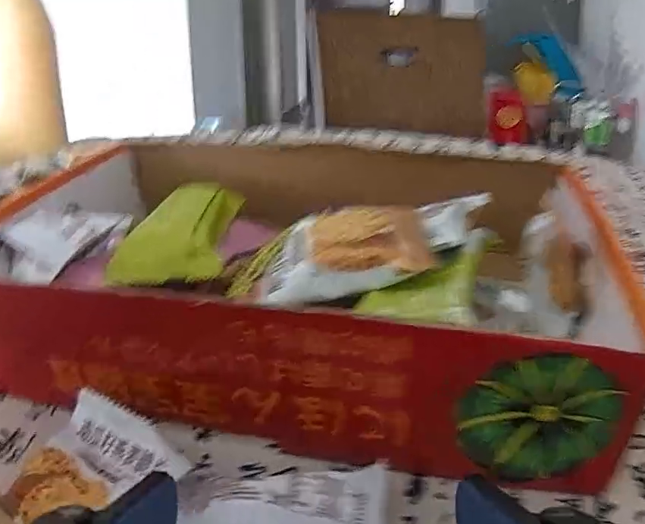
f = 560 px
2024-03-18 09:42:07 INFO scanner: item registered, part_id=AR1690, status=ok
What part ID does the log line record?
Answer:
AR1690
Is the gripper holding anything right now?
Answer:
No, the dark gripper tips at the bottom edge are apart and nothing is clearly held between them.
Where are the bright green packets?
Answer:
Inside the open box
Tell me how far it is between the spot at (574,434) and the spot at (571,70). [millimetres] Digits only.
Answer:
2619
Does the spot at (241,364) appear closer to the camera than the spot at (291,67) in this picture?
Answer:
Yes
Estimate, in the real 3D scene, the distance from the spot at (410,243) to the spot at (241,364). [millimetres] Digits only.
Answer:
91
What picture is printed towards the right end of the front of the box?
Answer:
It is a round green shape with lighter stripes spreading out from its centre.
